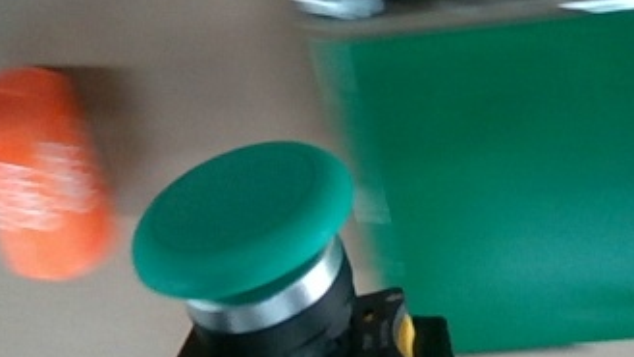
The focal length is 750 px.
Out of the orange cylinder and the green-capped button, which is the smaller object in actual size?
The green-capped button
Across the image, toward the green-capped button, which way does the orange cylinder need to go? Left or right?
Right
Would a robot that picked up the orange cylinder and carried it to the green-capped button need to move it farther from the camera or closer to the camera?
Closer
